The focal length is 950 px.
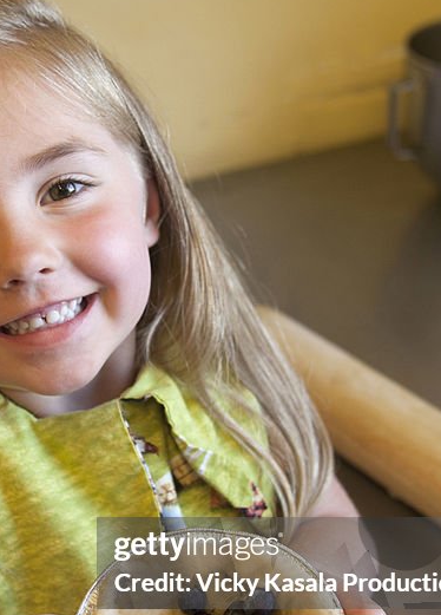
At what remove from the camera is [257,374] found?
82 cm

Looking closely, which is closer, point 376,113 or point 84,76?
point 84,76

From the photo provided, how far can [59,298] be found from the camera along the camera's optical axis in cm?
62

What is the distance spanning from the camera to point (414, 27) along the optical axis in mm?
1561

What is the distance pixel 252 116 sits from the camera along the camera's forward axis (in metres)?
1.50

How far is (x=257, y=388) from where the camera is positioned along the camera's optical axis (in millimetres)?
822

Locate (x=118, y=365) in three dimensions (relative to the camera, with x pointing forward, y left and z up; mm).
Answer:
(790, 85, -48)

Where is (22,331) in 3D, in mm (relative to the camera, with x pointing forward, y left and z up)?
(638, 133, -16)

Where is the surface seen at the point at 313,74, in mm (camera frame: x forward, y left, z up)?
(1519, -142, 359)

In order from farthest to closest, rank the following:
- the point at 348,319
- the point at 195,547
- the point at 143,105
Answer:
the point at 348,319, the point at 143,105, the point at 195,547

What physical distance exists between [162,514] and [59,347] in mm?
182

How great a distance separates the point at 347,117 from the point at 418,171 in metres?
0.15

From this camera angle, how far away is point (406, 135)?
1.39 meters

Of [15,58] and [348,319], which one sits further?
[348,319]

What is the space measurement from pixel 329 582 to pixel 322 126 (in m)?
1.08

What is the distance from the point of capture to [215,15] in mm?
1400

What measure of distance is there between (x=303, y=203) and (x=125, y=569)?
92cm

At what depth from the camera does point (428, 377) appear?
41.4 inches

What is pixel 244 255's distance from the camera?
131 cm

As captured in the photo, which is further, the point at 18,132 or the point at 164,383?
the point at 164,383

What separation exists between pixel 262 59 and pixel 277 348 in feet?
2.39

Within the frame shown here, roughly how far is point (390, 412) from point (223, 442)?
19 centimetres

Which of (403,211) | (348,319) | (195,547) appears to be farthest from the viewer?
(403,211)
